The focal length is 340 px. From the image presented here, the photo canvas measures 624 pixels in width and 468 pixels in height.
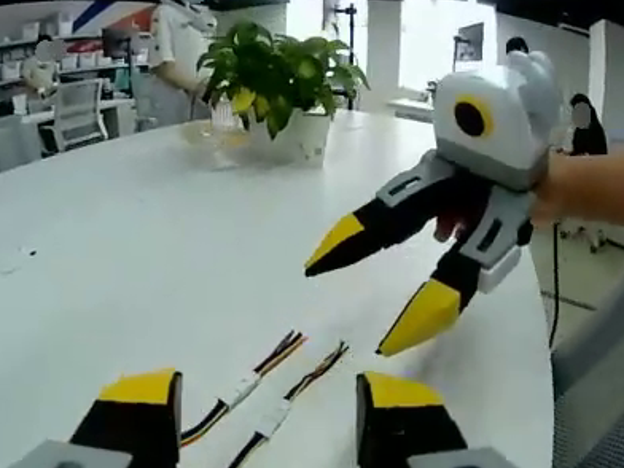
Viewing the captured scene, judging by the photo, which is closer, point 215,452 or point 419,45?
point 215,452

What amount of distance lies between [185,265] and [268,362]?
17.0 centimetres

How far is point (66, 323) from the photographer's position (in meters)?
0.244

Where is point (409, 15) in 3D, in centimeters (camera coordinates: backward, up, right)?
(-458.3, 359.6, 175.6)

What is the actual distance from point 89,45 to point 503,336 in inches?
256.39

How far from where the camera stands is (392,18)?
4.732 m

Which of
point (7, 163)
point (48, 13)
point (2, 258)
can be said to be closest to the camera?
point (2, 258)

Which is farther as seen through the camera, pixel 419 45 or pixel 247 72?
pixel 419 45

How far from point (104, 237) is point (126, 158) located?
0.457 meters

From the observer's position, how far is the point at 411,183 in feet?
0.734

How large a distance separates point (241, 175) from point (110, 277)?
388mm

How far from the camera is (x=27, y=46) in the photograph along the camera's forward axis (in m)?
3.129

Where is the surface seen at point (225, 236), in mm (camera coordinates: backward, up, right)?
(-427, -4, -113)

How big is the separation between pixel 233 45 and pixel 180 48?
887 mm

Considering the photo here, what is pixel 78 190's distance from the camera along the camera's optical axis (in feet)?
1.779

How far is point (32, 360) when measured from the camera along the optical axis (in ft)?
0.644

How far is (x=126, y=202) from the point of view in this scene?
0.506 meters

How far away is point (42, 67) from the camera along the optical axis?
8.831ft

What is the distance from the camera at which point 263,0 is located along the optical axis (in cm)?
538.3

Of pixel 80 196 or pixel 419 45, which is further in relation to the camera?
pixel 419 45

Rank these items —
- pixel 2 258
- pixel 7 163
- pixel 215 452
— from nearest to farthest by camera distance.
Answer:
pixel 215 452
pixel 2 258
pixel 7 163

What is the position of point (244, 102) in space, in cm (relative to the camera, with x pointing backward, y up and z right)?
(-61.7, 25.9, -13.0)

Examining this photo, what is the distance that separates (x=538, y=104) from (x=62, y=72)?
581.9cm
